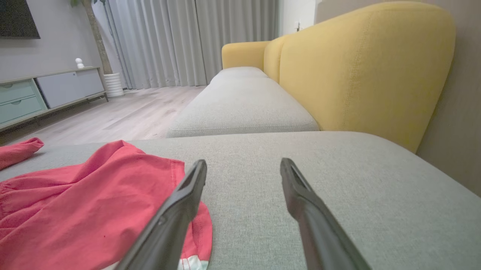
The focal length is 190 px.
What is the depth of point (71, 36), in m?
2.409
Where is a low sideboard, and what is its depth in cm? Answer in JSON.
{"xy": [45, 90], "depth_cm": 179.7}
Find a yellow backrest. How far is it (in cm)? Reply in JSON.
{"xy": [360, 67], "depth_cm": 50.3}
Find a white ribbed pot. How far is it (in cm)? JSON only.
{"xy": [113, 84], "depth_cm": 290.9}
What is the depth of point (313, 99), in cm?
74.7
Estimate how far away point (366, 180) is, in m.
0.278
